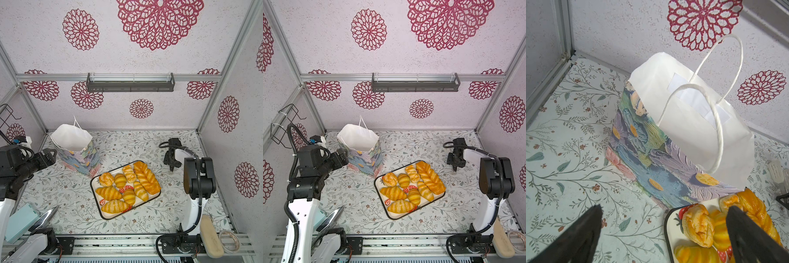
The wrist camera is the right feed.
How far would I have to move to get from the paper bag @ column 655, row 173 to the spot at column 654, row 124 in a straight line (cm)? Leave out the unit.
11.6
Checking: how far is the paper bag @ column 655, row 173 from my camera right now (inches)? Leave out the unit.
10.5
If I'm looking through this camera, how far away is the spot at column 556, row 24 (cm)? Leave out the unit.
46.7
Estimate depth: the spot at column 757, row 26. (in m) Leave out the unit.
0.421
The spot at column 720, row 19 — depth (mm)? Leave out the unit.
424
